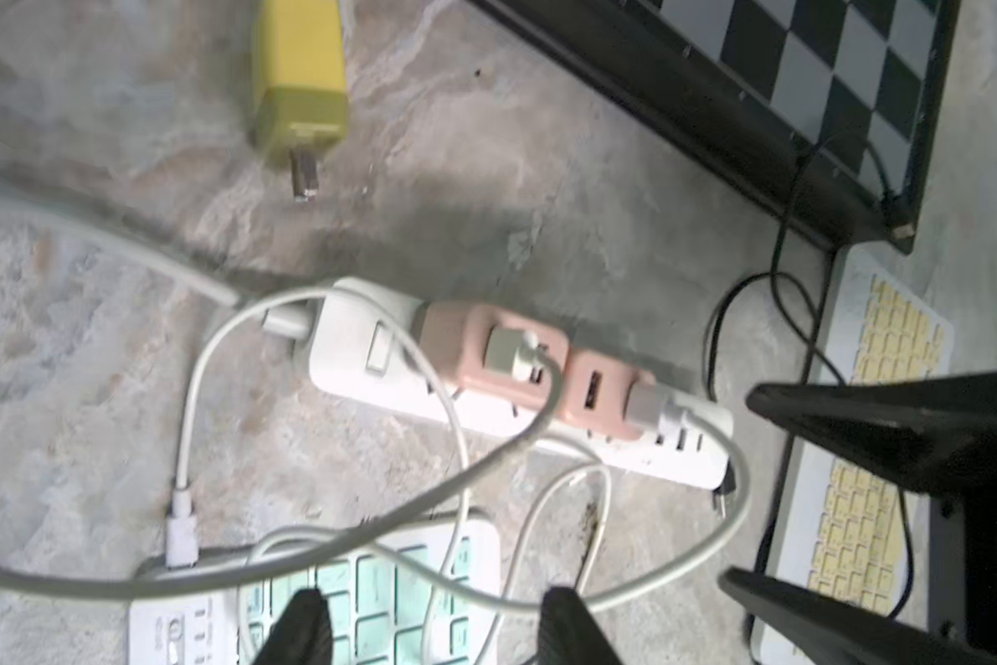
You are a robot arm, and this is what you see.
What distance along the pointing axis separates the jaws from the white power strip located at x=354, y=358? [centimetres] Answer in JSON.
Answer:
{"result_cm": 12.1}
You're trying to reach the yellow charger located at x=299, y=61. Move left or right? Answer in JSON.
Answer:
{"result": "left"}
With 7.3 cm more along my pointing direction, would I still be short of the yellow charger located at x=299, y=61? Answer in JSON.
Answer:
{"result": true}
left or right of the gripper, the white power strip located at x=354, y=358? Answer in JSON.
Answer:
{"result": "left"}
